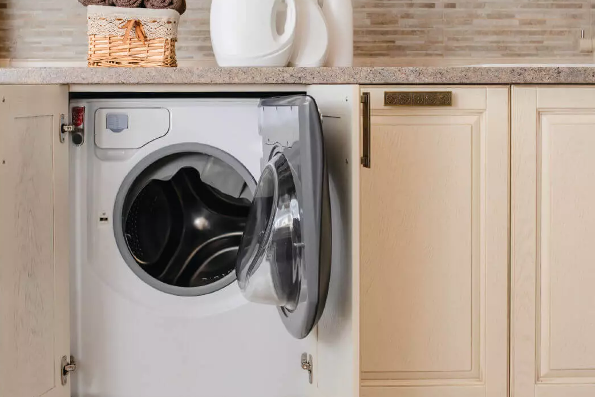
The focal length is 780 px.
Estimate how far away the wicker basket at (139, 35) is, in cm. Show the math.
Edge pixels: (87, 33), (177, 34)
Physical span: about 20.9 cm
Apparent span = sqrt((177 - 87)^2 + (34 - 33)^2) = 90 px
Distance from the camera = focal length * physical span / apparent span = 780 * 20.9 / 90 = 181.1 cm
